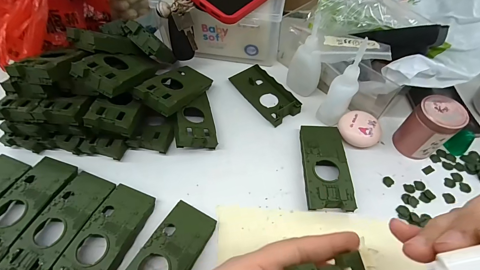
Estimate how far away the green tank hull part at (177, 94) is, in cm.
32.3
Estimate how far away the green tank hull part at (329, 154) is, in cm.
29.6
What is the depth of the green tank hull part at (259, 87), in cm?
36.1
